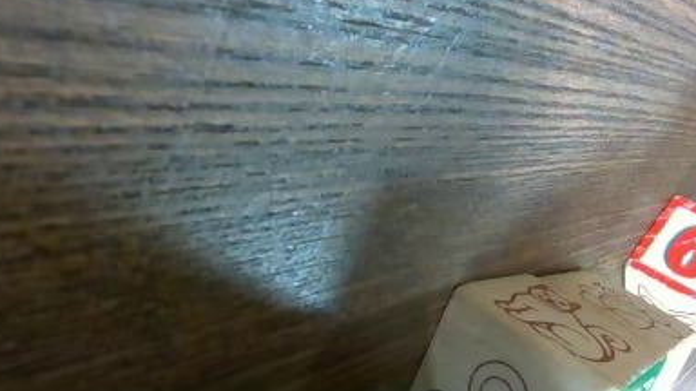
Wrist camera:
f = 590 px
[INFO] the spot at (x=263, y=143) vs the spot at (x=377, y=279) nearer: the spot at (x=263, y=143)
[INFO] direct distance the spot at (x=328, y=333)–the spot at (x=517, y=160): 41 millimetres
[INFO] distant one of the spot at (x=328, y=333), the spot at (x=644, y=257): the spot at (x=644, y=257)
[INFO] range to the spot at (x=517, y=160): 93 millimetres
